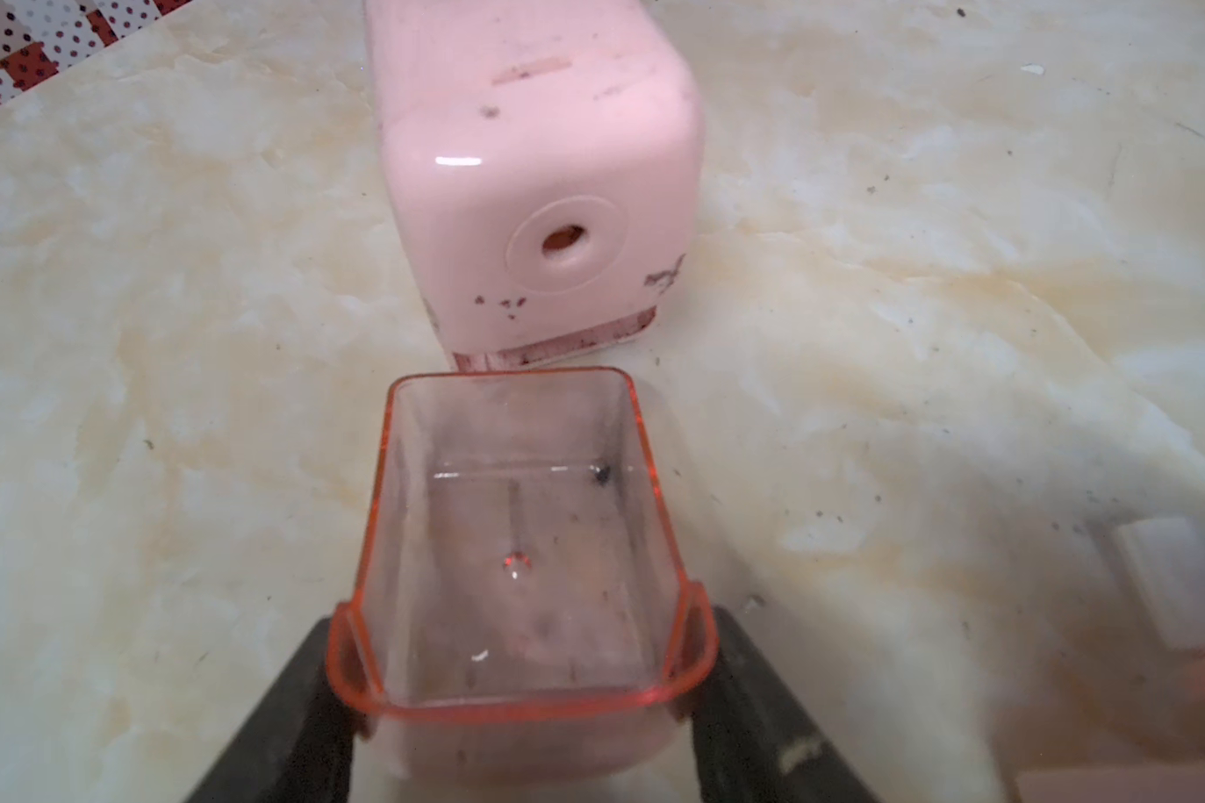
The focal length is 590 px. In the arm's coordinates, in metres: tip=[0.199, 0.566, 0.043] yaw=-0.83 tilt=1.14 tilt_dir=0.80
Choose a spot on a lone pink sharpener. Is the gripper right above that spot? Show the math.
Lone pink sharpener: pixel (524, 156)
Where the gripper would land: (539, 695)
Gap right in the picture ≈ 0.007 m (measured parallel to the ground, though from here the point appears left of the landing spot)
Gap up in the picture ≈ 0.059 m
Picture right, in the arm's axes = (cos(yaw), sin(yaw)) = (cos(-0.83), sin(-0.83)) = (0.675, -0.738)
Picture up, in the arm's axes = (-sin(yaw), cos(yaw)) = (0.738, 0.675)
Move = gap right · picture right + gap up · picture up = 0.007 · (0.675, -0.738) + 0.059 · (0.738, 0.675) = (0.048, 0.035) m
Target = tip + move = (0.199, 0.566) + (0.048, 0.035) = (0.247, 0.601) m
Distance to move = √(0.048² + 0.035²) = 0.059 m
Lined up (within 0.02 m)? 0.059 ≥ 0.02, so no
